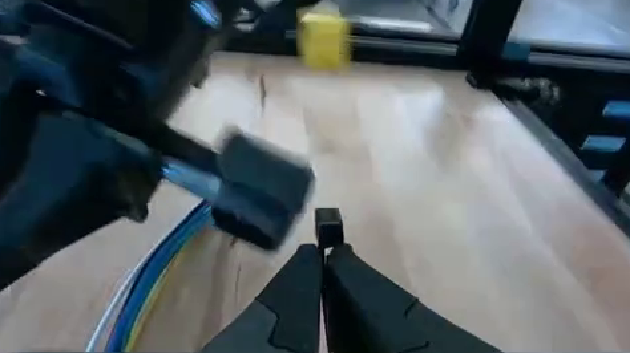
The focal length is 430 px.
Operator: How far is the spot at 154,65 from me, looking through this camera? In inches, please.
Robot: Roughly 5.4 in from the viewpoint.
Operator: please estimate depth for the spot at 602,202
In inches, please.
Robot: About 11.3 in.
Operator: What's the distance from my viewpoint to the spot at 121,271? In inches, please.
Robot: I'd estimate 7.5 in.
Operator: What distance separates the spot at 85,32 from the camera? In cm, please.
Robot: 12.7 cm, roughly.
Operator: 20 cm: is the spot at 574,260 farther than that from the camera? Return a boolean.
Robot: True
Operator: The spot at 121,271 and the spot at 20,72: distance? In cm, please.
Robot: The distance is about 9.9 cm.
